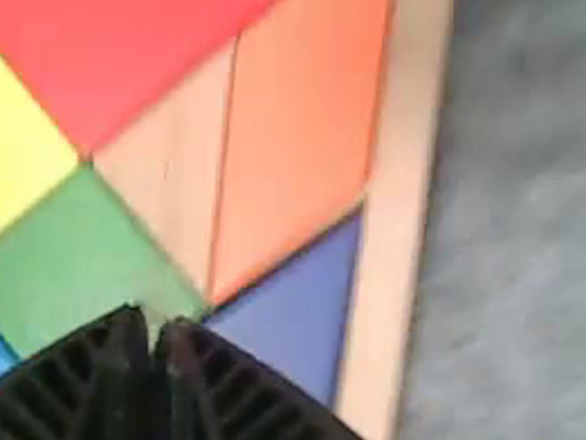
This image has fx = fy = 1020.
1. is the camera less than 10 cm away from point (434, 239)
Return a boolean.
false
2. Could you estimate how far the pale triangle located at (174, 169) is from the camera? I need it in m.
Approximately 0.191 m.
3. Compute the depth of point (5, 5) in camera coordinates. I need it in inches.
It's 7.4 in away.
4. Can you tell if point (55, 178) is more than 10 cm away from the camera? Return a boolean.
true
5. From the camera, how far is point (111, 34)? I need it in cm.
That's 18.7 cm.
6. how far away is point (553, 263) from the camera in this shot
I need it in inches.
7.4 in.
